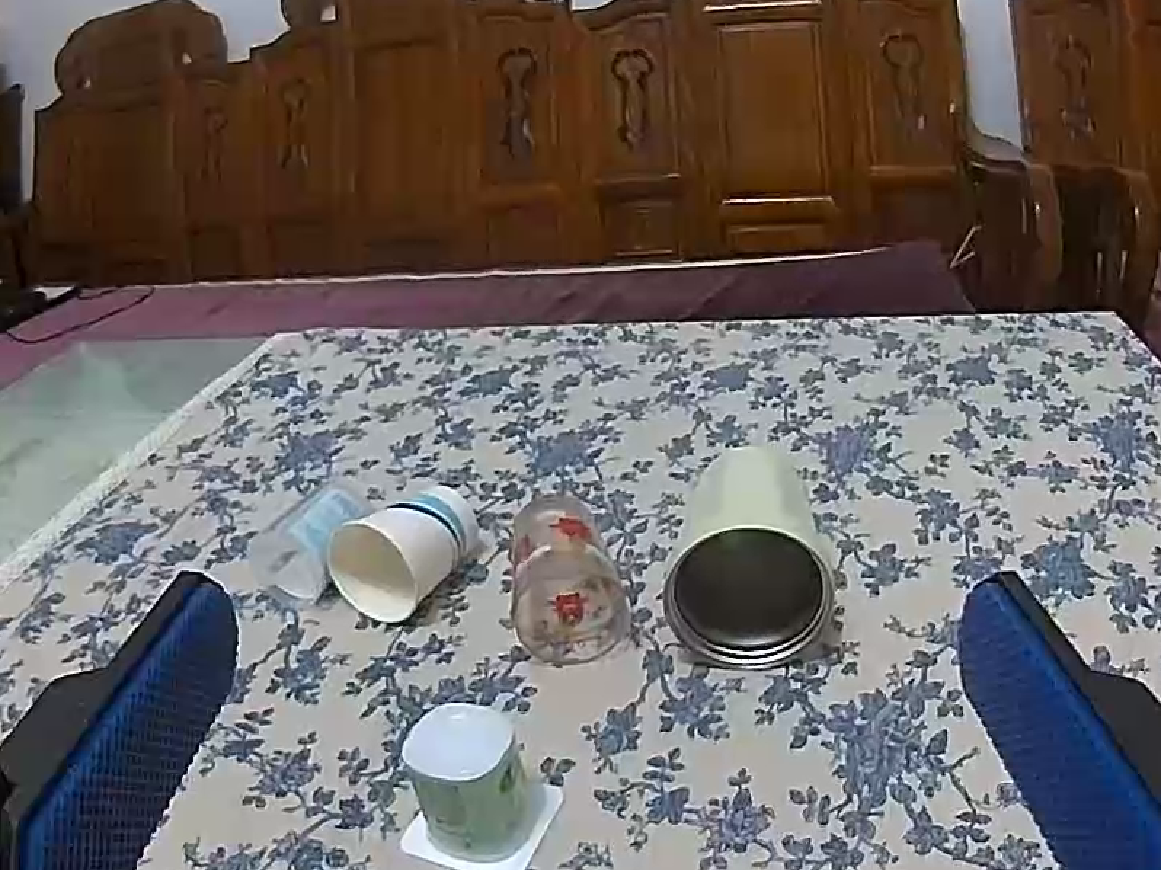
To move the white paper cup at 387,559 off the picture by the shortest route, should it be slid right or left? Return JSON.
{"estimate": "left"}
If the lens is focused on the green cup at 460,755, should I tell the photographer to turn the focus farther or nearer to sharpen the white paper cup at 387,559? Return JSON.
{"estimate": "farther"}
